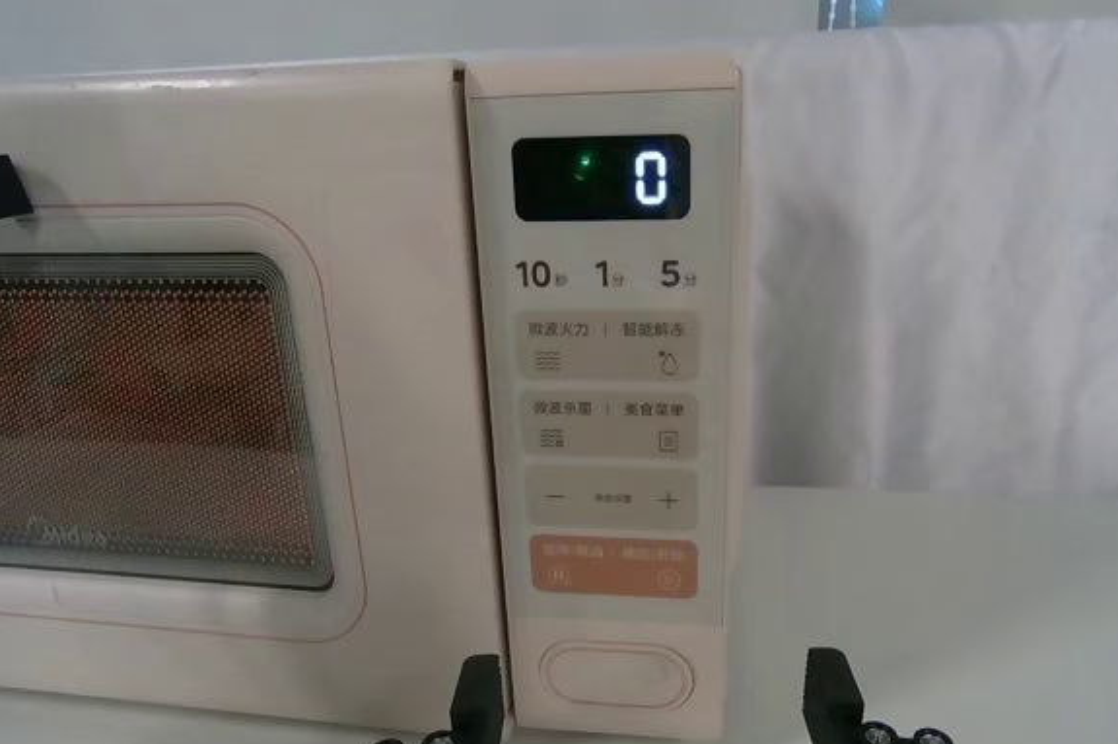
> What's the biggest dimension of the wide pill-shaped button in centimeters? Round it.
It comes to about 6 centimetres.
> What's your best estimate of how long the orange key is in centimeters? Round it.
Probably 6 centimetres.
> The orange key — depth in centimeters? Round it.
Estimated at 27 centimetres.
> How far off is the wide pill-shaped button from whoever took this picture in centimeters? Round it.
Roughly 28 centimetres from the viewpoint.
